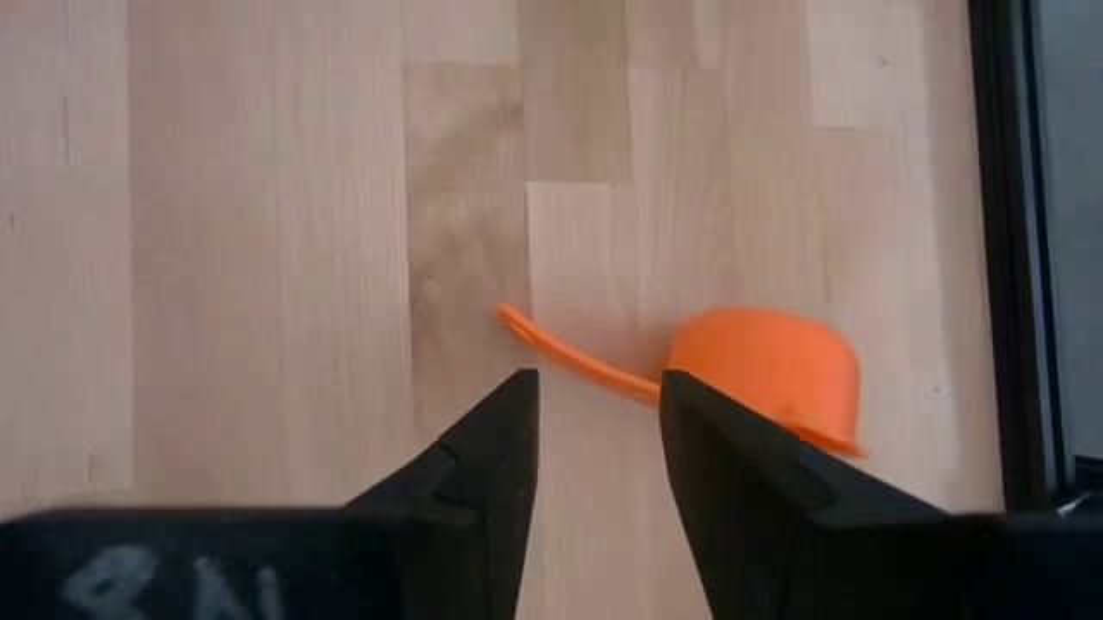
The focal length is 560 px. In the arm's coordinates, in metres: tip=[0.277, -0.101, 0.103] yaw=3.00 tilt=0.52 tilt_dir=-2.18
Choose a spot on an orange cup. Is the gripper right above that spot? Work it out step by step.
Orange cup: at (764, 374)
Where the gripper would land: (505, 384)
Gap right in the picture ~ 0.076 m
Gap up in the picture ~ 0.005 m
Picture right, in the arm's axes = (cos(yaw), sin(yaw)) = (cos(3.00), sin(3.00)) = (-0.990, 0.141)
Picture up, in the arm's axes = (-sin(yaw), cos(yaw)) = (-0.141, -0.990)
Move = gap right * picture right + gap up * picture up = 0.076 * (-0.990, 0.141) + 0.005 * (-0.141, -0.990) = (-0.076, 0.006) m
New position = tip + move = (0.277, -0.101) + (-0.076, 0.006) = (0.201, -0.095) m
Length of the move = sqrt((-0.076)**2 + 0.006**2) = 0.076 m
Lined up (within 0.02 m)? 0.076 >= 0.02, so no
